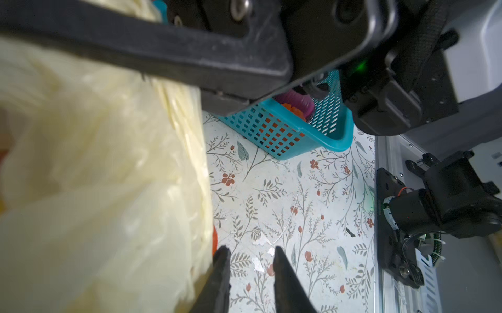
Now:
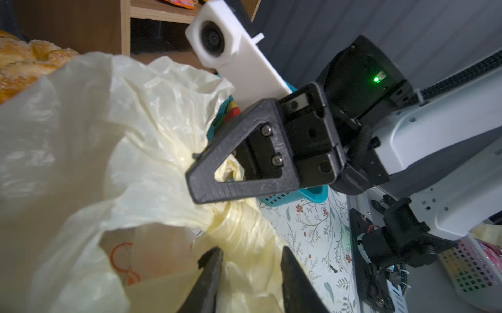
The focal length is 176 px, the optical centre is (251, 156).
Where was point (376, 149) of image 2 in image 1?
[447, 52]
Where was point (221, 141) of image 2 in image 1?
moved
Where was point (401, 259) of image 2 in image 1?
[443, 228]
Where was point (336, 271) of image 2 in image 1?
[353, 236]
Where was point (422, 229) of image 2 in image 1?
[487, 192]
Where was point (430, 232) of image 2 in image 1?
[498, 195]
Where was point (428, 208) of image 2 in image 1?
[501, 164]
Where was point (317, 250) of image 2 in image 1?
[331, 211]
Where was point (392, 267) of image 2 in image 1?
[424, 235]
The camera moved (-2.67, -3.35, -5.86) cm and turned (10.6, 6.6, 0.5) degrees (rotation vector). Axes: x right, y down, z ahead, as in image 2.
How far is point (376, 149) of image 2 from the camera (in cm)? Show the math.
In image 1: (447, 52)
Lens distortion: small, but non-square pixels can throw off triangulation
Depth ≈ 19.6 cm
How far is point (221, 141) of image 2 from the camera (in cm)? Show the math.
In image 1: it moved, so can't triangulate
Depth ≈ 9.6 cm
